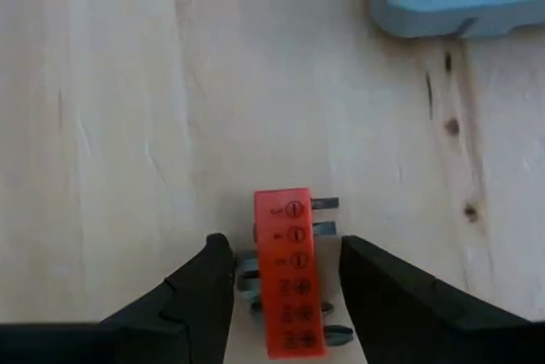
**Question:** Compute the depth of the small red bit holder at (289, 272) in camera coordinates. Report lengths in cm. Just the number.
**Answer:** 9.5

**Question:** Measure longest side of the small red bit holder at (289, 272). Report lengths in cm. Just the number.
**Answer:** 4.6

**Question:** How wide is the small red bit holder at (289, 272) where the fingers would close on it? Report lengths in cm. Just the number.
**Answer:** 1.6

